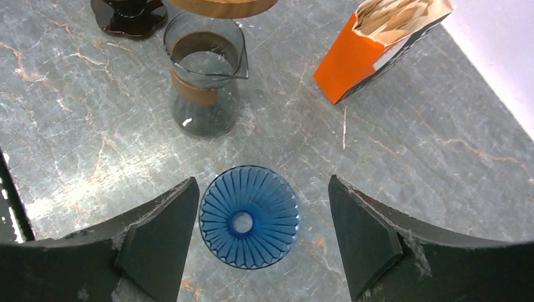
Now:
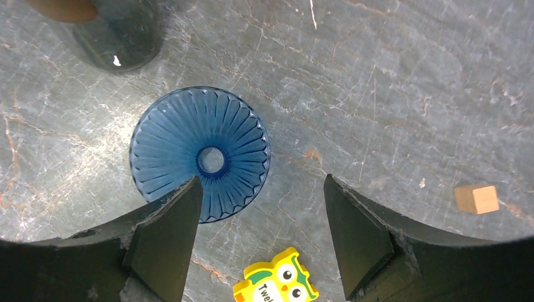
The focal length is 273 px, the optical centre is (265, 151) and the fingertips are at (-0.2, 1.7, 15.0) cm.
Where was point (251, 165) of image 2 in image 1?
[280, 235]
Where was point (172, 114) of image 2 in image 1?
[227, 178]
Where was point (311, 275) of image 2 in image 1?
out of view
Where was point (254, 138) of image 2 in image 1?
[289, 215]
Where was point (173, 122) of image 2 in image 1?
[225, 184]
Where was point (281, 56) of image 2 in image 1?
[315, 160]
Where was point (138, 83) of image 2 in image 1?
[206, 147]
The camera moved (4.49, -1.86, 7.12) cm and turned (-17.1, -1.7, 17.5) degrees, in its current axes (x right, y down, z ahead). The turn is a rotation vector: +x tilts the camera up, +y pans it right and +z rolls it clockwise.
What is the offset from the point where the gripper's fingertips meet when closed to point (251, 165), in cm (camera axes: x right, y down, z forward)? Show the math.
Same point in image 1: (280, 235)
Lens distortion: small
Corrected for the turn = (280, 235) rotated by (17.1, 1.7, -17.5) degrees = (299, 143)
Disparity in x = 299 − 251 = 48 px
Pixels from centre = 299 − 265 = 34 px
Depth = (focal length × move right − pixels from centre × move ahead) ÷ disparity = (273 × 4.49 − 34 × 7.12) ÷ 48 = (1225.77 − 242.08) ÷ 48 = 983.69 ÷ 48 = 20.5 cm
Right of the camera = (x − centre x) × depth ÷ focal length = (251 − 265) × 20.5 ÷ 273 = -1.1 cm
Down from the camera = (y − centre y) × depth ÷ focal length = (165 − 151) × 20.5 ÷ 273 = 1.1 cm
Offset = (right, down, depth) − fingertips = (-1.1, 1.1, 20.5) − (-0.2, 1.7, 15.0) = (-0.9, -0.6, 5.5) cm
Is that point where the fingertips would close? no
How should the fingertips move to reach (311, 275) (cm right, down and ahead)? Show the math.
Same point in image 1: out of view, so can't triangulate
Depth by eye ≈ 27.0 cm
Right of the camera = (x − centre x) × depth ÷ focal length = (311 − 265) × 27.0 ÷ 273 = 4.5 cm
Down from the camera = (y − centre y) × depth ÷ focal length = (275 − 151) × 27.0 ÷ 273 = 12.3 cm
Offset = (right, down, depth) − fingertips = (4.5, 12.3, 27.0) − (-0.2, 1.7, 15.0) = (4.7, 10.6, 12.0) cm
Is that point where the fingertips would close? no
